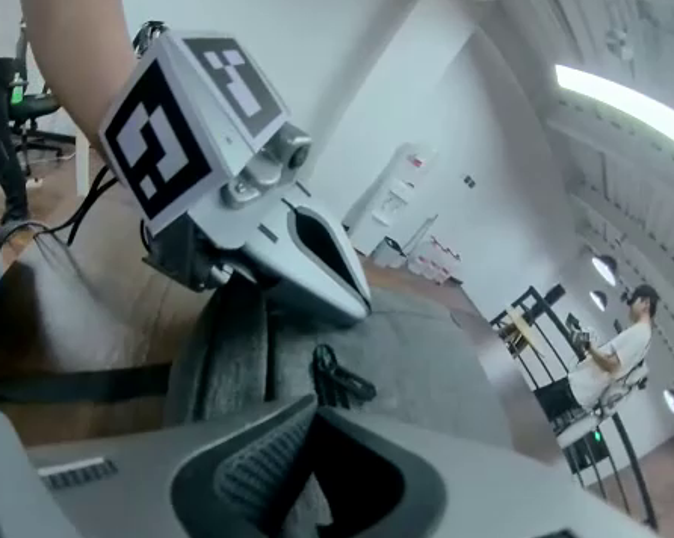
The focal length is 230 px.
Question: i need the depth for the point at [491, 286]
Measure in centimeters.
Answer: ~421.0 cm.

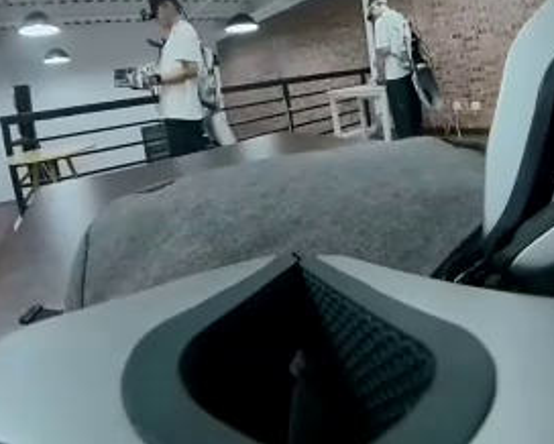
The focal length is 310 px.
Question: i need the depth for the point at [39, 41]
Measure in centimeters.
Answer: ~399.0 cm.

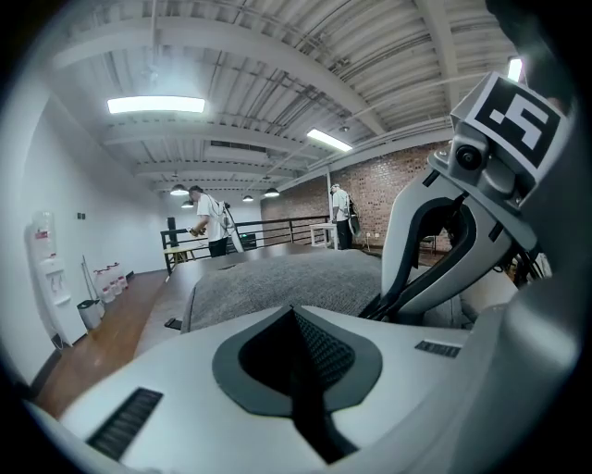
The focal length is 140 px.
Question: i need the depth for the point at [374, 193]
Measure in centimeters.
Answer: ~342.6 cm.

